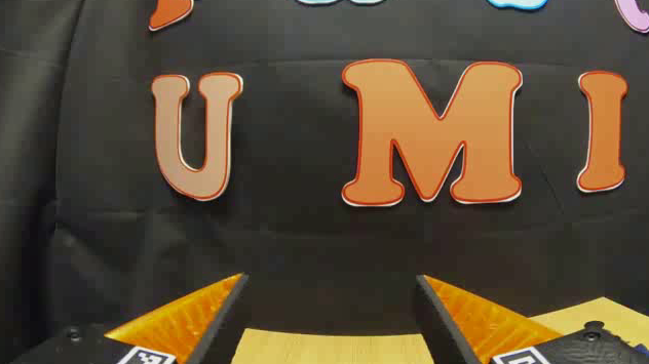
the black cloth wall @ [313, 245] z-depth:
0.71 m
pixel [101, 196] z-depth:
0.75 m
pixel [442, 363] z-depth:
0.10 m
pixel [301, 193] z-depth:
0.69 m
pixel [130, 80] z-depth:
0.73 m
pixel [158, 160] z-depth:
0.74 m
